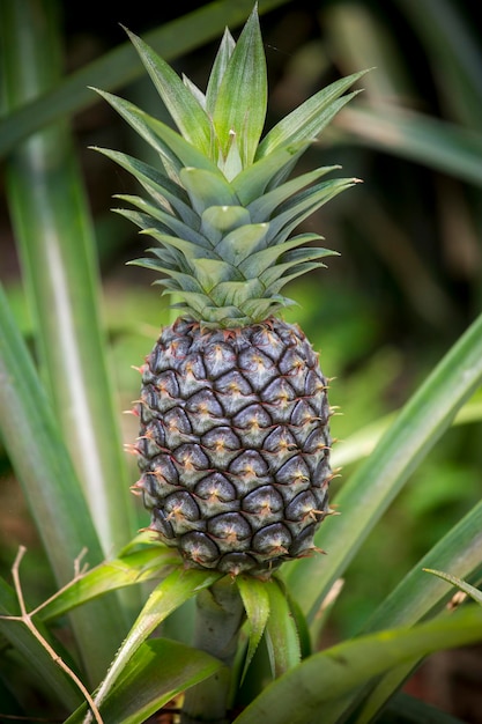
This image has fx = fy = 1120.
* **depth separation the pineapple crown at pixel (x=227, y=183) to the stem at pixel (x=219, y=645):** 8.7 cm
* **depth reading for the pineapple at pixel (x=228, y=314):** 59.2 cm
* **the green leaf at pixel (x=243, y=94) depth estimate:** 58.2 cm
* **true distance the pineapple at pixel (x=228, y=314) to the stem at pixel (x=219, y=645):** 20.2 cm
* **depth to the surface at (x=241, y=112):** 58.5 cm
